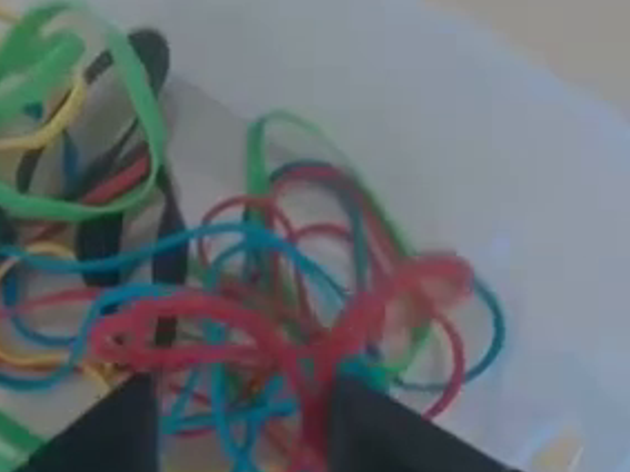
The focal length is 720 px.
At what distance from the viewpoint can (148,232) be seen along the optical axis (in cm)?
18.0

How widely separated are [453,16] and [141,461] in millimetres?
176

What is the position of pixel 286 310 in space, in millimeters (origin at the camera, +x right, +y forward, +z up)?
(-8, 187, -19)

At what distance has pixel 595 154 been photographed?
8.61 inches

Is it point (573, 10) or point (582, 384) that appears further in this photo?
point (573, 10)

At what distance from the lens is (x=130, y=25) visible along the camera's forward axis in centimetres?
21.5

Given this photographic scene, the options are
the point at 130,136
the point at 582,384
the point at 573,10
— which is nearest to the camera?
the point at 130,136

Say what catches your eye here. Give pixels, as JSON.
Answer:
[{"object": "red rubber band", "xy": [272, 348]}]

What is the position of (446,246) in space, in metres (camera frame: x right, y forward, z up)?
(0.034, 0.209, -0.003)

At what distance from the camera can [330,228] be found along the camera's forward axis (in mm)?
204

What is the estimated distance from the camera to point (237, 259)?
0.19 m

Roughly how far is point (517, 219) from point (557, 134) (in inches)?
1.04

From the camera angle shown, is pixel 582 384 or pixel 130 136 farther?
pixel 582 384

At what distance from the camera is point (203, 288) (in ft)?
0.59

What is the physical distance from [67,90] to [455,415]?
0.439 ft

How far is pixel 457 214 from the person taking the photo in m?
0.21

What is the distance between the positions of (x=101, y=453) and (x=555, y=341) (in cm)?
15.8

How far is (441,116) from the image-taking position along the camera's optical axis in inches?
8.55
